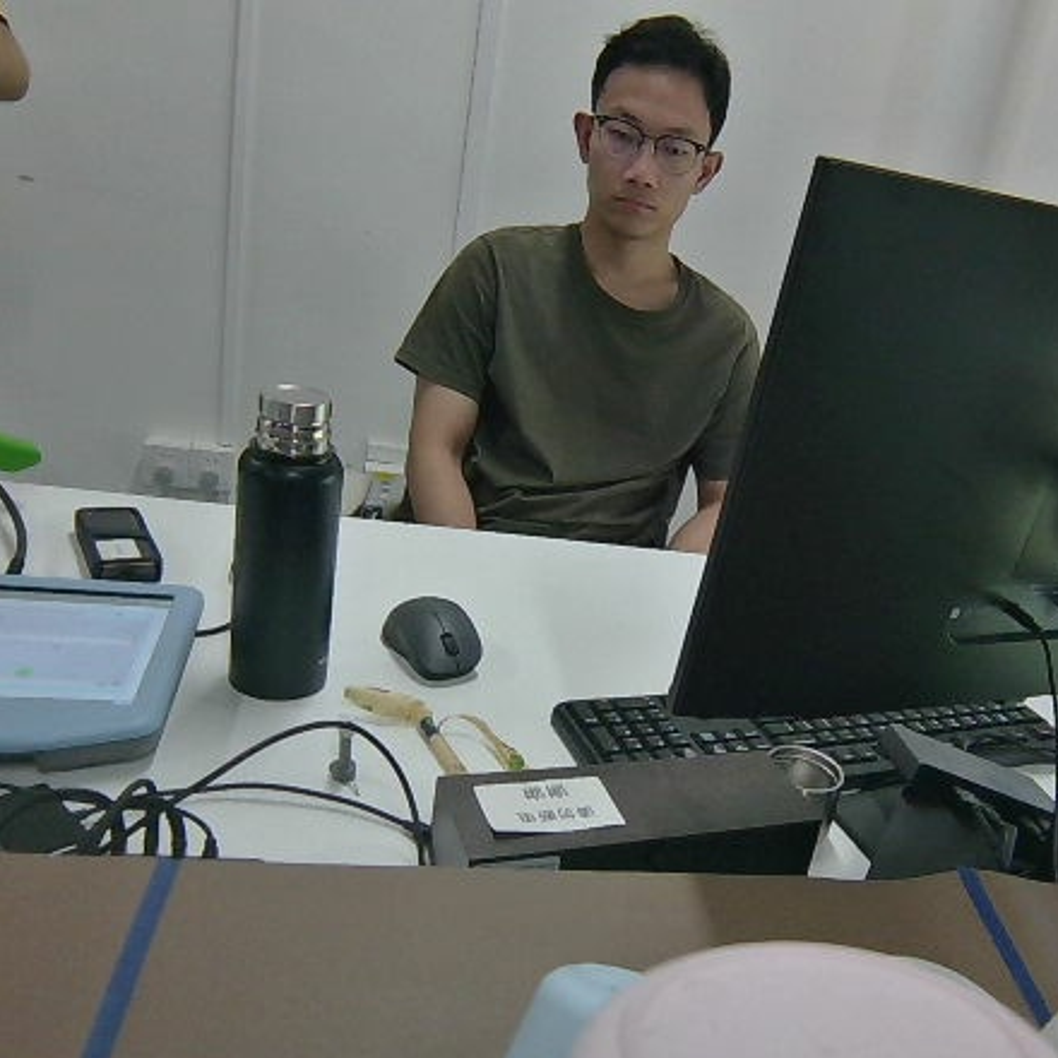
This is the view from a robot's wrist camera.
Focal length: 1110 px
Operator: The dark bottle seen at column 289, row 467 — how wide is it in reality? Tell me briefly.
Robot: About 0.066 m, judging by the image.
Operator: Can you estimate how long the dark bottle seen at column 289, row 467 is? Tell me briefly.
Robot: Around 0.231 m, longest side.
